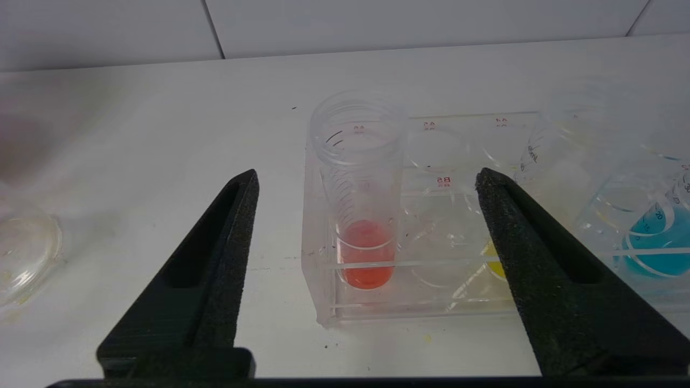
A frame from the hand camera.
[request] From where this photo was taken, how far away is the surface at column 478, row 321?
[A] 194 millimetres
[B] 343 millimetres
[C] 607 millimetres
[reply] A
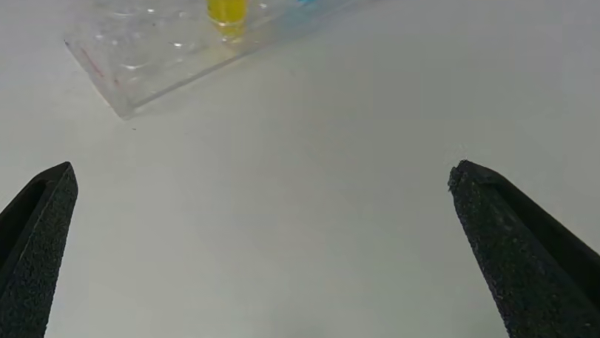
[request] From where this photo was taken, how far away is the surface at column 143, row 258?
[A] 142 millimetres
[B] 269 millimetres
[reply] B
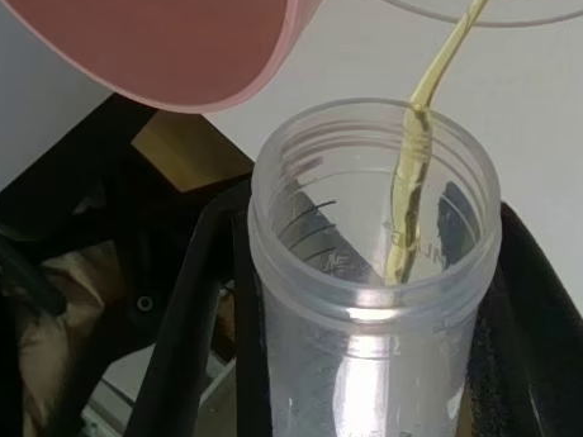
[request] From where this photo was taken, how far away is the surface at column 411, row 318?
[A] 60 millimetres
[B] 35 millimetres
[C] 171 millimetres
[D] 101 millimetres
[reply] D
